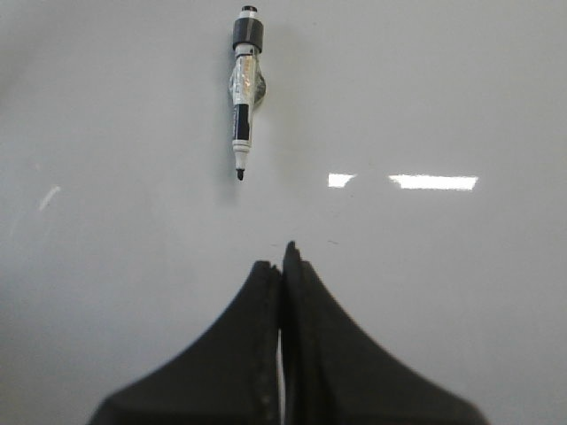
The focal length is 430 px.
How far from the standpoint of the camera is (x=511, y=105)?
0.348 metres

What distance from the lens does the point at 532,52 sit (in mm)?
349

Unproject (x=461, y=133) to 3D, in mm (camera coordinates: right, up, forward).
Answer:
(141, 48, 349)

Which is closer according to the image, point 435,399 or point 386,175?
point 435,399

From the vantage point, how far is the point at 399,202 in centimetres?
34.9

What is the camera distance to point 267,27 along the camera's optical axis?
0.363m

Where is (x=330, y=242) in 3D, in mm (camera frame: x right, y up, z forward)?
(37, -40, 350)

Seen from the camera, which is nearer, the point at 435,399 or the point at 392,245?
the point at 435,399

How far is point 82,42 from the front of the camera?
1.208 feet

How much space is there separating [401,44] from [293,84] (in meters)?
0.093

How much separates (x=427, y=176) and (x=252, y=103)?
151mm

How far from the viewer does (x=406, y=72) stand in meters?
0.354

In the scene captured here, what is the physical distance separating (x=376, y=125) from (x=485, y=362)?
0.205m

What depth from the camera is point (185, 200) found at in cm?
35.6

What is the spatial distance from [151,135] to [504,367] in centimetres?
33.5

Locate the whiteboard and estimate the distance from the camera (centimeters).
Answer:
(461,97), 35.0 centimeters

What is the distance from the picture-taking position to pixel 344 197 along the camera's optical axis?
0.351m

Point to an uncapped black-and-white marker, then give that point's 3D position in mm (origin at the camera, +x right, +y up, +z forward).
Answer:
(243,97), at (-32, 73, 335)
